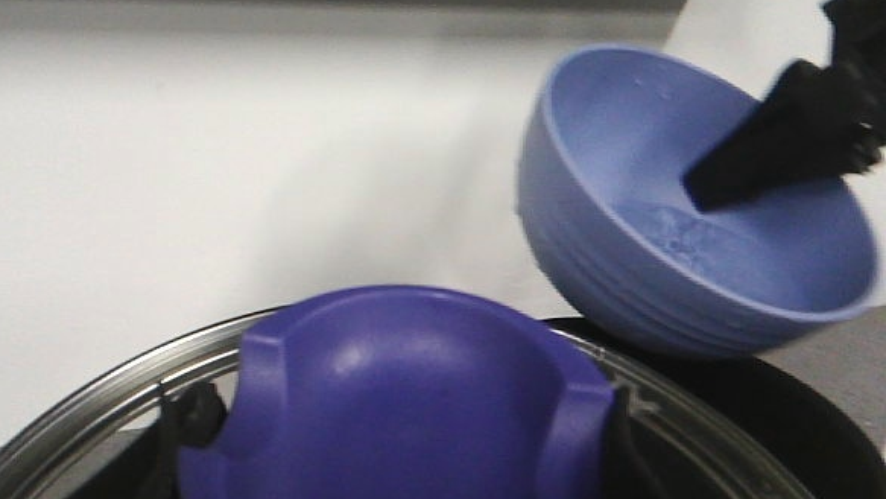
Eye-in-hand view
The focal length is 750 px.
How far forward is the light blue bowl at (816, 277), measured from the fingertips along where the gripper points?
about 189 mm
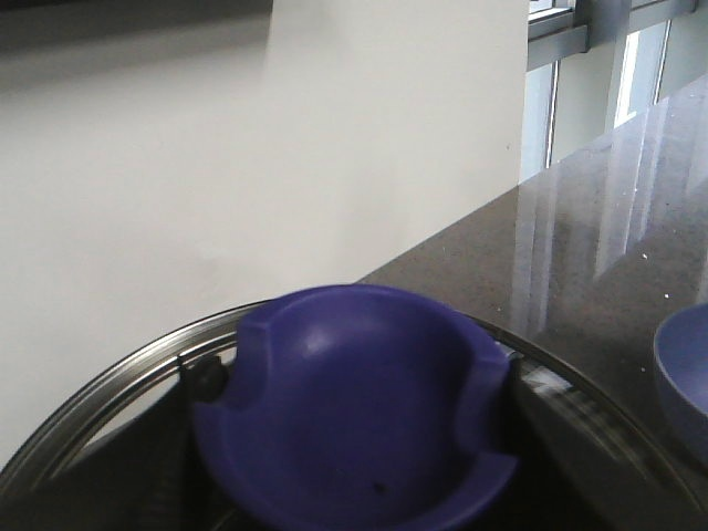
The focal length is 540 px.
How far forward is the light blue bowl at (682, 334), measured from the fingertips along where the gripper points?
about 234 mm
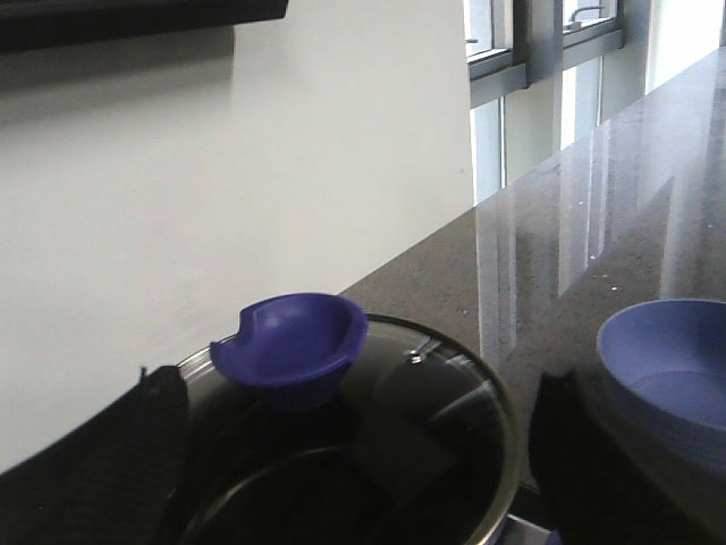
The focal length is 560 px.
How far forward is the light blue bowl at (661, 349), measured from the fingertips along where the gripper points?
about 281 mm
